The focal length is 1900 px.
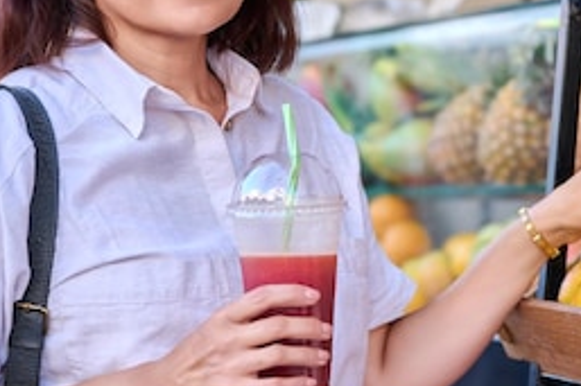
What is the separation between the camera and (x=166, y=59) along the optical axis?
2315 mm

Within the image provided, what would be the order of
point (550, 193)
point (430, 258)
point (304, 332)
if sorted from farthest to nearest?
point (430, 258)
point (550, 193)
point (304, 332)

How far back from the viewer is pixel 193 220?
7.27 feet

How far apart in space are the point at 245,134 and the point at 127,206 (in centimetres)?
26

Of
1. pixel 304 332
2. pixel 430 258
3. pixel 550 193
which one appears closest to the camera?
pixel 304 332

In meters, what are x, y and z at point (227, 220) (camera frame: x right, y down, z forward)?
(-0.07, 0.03, 2.23)

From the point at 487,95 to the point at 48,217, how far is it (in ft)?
7.53

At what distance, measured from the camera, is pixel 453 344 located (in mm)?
2503

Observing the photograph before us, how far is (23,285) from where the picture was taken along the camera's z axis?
2105mm

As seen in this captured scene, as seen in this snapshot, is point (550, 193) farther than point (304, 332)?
Yes

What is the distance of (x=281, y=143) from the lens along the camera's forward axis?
242cm

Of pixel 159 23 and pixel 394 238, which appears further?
pixel 394 238

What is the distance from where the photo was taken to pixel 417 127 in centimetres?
455

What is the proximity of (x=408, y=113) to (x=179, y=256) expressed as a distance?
8.08 ft

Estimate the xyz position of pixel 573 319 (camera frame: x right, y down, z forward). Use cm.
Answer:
(34, 15, 228)

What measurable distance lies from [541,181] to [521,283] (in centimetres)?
170

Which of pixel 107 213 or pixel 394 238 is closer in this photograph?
pixel 107 213

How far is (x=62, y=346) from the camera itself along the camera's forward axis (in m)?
2.12

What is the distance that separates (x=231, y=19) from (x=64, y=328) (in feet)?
1.78

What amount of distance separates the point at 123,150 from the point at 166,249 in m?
0.13

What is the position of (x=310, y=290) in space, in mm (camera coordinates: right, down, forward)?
(21, 100, 1956)

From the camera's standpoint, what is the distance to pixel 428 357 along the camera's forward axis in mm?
2510

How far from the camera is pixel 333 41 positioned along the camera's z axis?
4.75m
